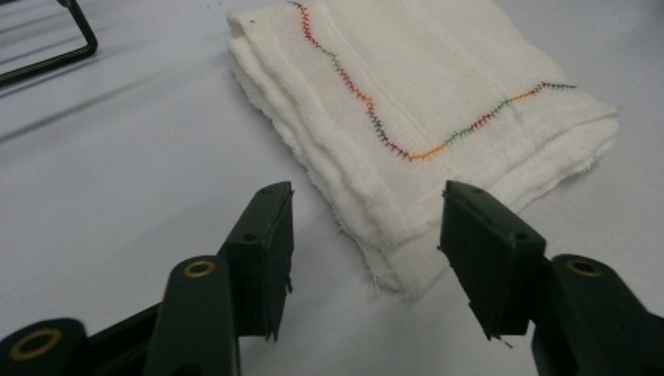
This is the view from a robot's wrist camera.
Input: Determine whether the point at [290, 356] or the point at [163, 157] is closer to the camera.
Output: point at [290, 356]
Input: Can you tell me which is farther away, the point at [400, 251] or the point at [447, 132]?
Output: point at [447, 132]
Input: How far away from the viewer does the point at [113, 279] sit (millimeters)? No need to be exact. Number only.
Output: 114
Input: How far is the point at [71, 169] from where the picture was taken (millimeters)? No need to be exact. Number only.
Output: 130
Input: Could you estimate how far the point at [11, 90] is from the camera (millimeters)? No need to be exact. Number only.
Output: 142
